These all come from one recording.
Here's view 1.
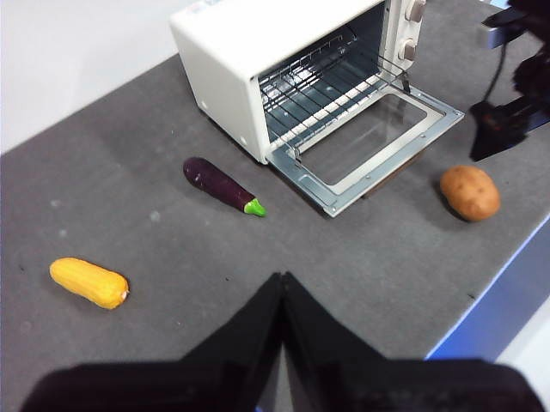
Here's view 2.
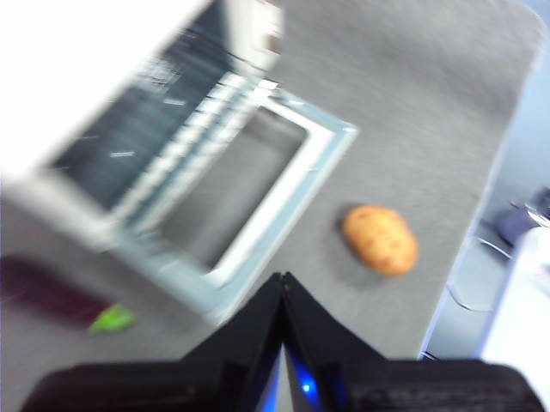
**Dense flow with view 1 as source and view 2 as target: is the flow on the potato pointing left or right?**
Left

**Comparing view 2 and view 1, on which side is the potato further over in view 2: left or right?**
Left

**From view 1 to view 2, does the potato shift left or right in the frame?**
Left

